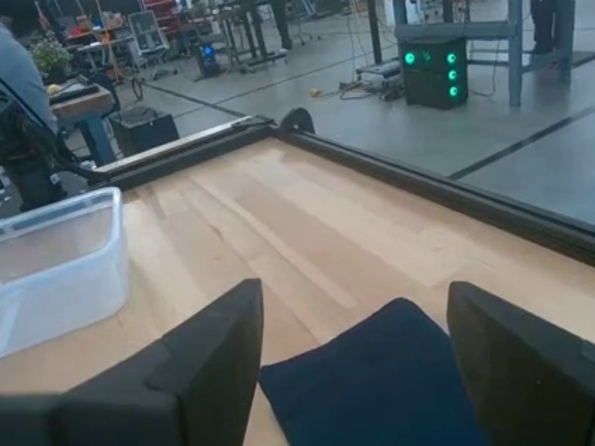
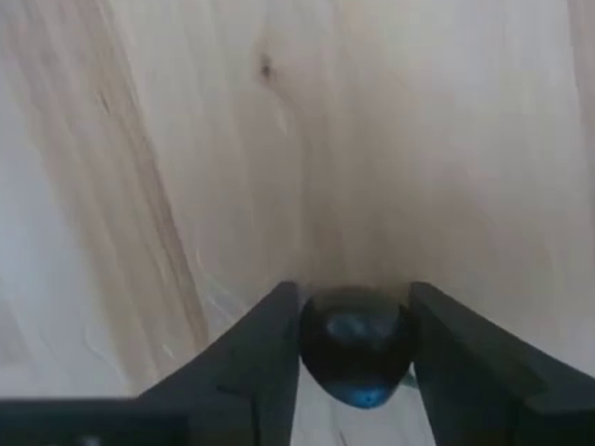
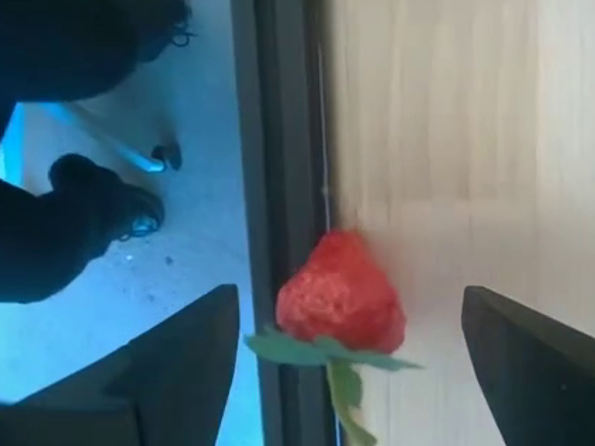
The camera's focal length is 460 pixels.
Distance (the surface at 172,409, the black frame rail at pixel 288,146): 0.08 m
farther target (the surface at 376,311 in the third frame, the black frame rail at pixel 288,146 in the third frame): the black frame rail at pixel 288,146 in the third frame
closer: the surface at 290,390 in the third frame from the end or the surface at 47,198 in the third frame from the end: the surface at 290,390 in the third frame from the end
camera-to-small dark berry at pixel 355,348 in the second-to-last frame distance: 0.09 m
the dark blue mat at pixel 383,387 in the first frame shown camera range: 0.24 m
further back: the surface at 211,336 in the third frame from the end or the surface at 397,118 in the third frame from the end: the surface at 397,118 in the third frame from the end
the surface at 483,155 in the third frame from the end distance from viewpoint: 2.14 m
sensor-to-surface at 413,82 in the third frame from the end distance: 3.05 m
